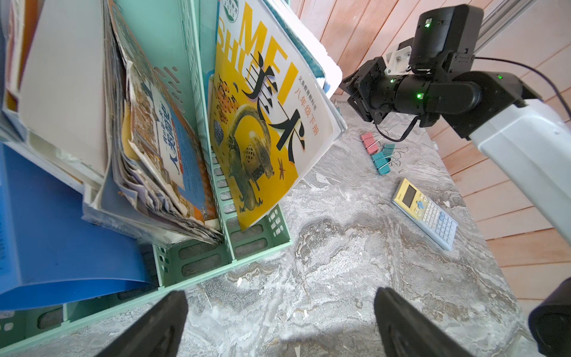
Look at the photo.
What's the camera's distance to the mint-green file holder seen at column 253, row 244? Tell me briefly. I'd estimate 0.342 m.
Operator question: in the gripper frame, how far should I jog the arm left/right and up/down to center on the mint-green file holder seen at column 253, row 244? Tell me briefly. It's 0.046 m to the left and 0.154 m down.
